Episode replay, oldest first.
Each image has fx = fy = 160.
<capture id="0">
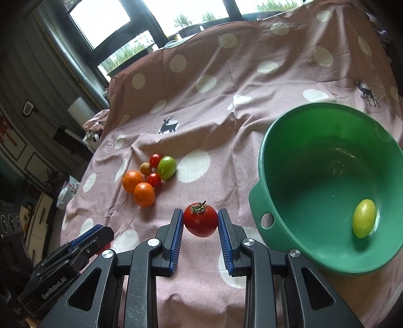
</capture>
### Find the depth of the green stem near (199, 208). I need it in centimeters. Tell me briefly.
Looks like 11.3 cm.

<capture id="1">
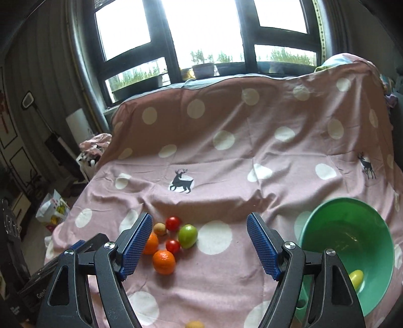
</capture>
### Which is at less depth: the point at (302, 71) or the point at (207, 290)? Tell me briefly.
The point at (207, 290).

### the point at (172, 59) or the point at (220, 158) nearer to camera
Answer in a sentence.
Pretty sure it's the point at (220, 158).

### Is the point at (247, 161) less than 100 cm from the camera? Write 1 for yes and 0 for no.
1

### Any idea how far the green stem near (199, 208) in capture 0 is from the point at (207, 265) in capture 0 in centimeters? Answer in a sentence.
It comes to 10.8 cm.

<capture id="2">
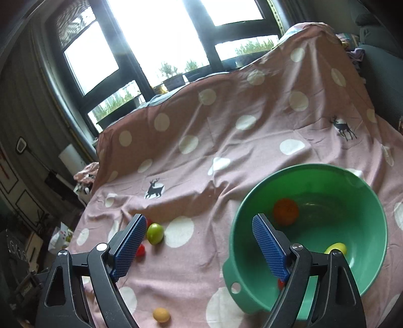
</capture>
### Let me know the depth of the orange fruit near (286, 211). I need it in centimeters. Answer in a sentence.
The camera is 20.3 cm from the orange fruit near (286, 211).

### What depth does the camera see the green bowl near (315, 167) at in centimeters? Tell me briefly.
Approximately 18.8 cm.

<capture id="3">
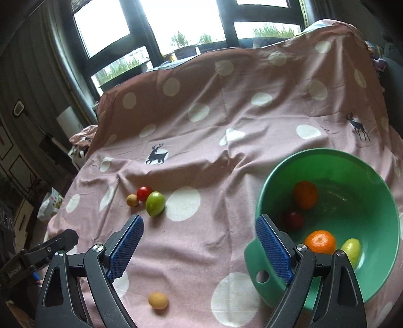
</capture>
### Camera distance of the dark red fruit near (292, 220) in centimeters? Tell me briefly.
About 17.6 cm.

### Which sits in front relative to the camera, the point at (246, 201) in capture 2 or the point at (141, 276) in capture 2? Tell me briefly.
The point at (246, 201) in capture 2.

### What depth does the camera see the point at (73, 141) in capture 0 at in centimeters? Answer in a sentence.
Its depth is about 103.7 cm.

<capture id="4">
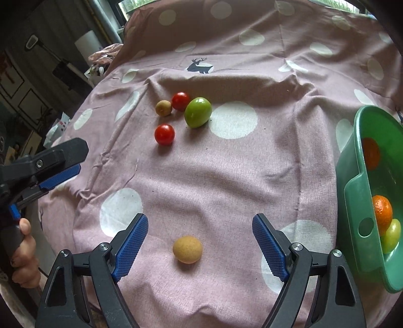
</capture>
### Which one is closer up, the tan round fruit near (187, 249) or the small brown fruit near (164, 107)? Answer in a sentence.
That would be the tan round fruit.

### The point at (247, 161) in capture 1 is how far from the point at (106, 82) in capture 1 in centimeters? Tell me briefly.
About 138.5 cm, straight-line.

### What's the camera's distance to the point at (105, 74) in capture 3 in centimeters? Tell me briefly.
Approximately 97.3 cm.

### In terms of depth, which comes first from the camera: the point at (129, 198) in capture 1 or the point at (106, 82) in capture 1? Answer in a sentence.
The closer one is the point at (129, 198) in capture 1.

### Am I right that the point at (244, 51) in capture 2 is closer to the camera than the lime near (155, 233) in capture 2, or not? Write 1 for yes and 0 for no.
0

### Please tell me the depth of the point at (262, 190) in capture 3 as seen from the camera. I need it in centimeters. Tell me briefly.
15.7 cm or so.

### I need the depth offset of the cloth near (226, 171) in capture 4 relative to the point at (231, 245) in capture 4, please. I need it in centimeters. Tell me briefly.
Around 3.5 cm deeper.

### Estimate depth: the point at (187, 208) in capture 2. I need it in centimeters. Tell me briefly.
32.1 cm.

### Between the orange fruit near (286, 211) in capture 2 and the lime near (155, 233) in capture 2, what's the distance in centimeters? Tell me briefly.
24.2 cm or so.

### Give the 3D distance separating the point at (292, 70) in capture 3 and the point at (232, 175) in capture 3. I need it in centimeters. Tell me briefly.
Just about 44.7 cm.

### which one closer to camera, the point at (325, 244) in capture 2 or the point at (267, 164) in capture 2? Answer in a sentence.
The point at (325, 244) in capture 2 is in front.

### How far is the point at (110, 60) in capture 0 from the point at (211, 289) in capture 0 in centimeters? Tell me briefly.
Around 160.4 cm.

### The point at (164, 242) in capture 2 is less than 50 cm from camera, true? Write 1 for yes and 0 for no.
1

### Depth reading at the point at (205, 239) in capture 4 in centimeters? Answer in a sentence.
It's roughly 14.4 cm from the lens.

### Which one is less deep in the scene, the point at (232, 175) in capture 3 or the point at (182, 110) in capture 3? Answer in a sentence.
The point at (232, 175) in capture 3 is closer to the camera.

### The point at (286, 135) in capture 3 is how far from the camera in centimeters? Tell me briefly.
Looks like 31.9 cm.

